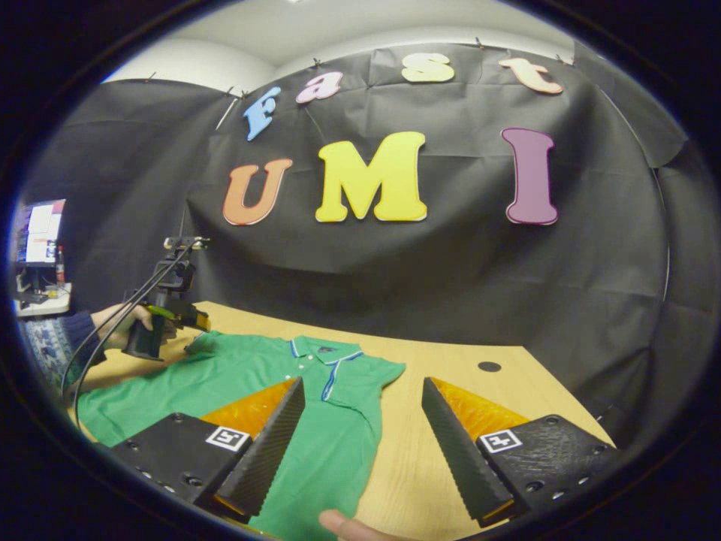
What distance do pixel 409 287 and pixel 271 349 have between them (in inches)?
15.44

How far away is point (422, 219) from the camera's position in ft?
1.940

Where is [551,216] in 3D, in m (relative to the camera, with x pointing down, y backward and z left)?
(-0.161, -0.447, -0.479)

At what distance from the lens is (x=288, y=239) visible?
0.753 metres

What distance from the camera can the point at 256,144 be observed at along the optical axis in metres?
0.850

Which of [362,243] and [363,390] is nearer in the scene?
[363,390]

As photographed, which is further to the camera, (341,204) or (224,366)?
(341,204)

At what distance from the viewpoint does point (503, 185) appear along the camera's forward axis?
48.9 cm

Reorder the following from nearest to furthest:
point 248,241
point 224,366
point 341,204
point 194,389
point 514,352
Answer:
point 194,389
point 224,366
point 514,352
point 341,204
point 248,241

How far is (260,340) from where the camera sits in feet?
1.711

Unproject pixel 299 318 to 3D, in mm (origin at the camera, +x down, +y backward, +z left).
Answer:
(182, -770, 205)

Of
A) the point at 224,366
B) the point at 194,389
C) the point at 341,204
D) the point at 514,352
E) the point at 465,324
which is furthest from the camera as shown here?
the point at 341,204

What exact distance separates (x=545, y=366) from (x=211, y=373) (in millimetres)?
809

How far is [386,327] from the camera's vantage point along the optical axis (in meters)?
0.672

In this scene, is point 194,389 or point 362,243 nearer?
point 194,389

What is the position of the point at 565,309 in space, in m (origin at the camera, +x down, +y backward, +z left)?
(0.112, -0.448, -0.534)

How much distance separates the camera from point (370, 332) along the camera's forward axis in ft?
2.268

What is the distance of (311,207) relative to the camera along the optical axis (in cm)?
73.1

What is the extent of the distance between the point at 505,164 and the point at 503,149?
0.193ft

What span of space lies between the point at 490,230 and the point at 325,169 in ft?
1.780

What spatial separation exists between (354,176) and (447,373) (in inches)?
25.11

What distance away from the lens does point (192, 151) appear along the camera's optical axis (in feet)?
2.803

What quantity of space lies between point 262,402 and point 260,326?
600 millimetres
